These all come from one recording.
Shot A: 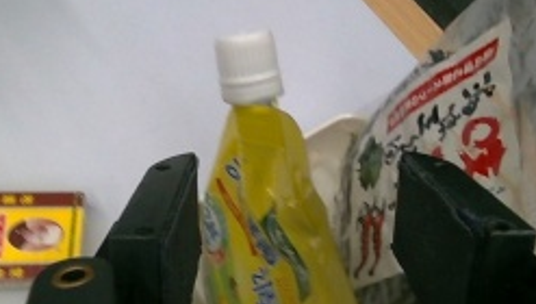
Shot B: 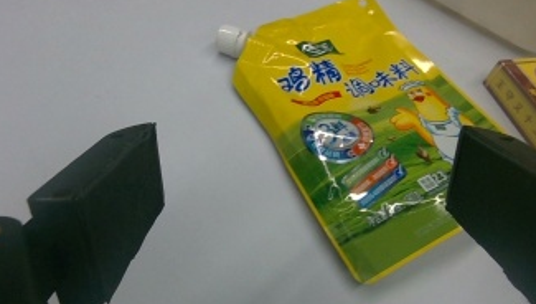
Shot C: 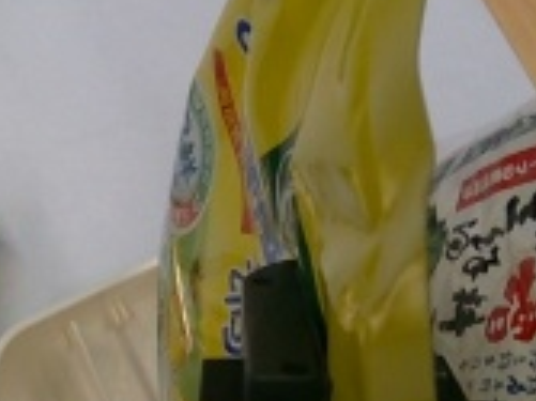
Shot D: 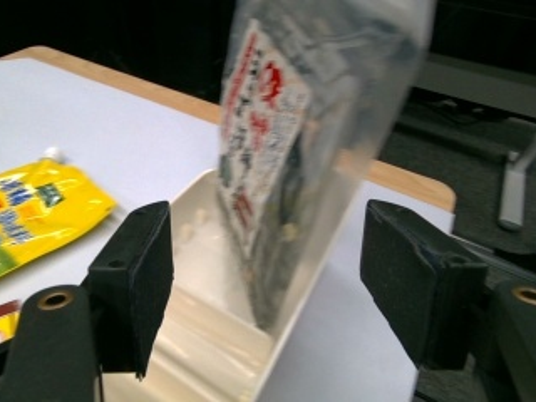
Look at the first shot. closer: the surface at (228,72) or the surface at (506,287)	the surface at (506,287)
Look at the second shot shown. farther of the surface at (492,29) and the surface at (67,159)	the surface at (492,29)
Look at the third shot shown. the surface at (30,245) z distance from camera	33.3 centimeters
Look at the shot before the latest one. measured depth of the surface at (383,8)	7.2 centimeters
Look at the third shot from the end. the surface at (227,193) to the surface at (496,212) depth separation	12.0 centimeters
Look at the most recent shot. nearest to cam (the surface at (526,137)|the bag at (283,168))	the bag at (283,168)
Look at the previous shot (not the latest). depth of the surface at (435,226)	26.8 centimeters
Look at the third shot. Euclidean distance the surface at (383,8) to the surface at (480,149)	20.3 centimeters
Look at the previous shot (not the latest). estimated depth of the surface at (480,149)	26.3 centimeters
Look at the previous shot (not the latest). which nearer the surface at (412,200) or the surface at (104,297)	the surface at (412,200)
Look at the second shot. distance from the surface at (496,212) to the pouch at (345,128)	13.4 centimeters
